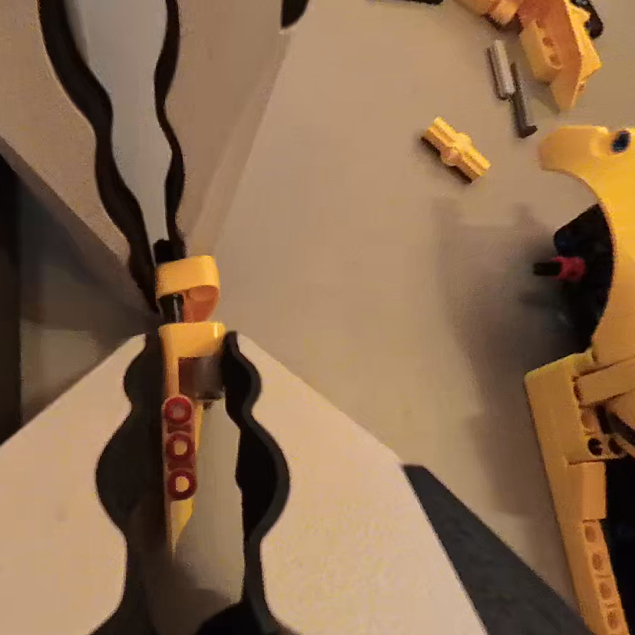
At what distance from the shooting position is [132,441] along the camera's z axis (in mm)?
96

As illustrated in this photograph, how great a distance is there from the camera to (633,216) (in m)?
0.191

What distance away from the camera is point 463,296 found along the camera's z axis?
0.215m

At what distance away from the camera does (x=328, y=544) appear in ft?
0.260

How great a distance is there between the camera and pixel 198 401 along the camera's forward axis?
141mm

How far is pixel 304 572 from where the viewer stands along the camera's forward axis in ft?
0.243
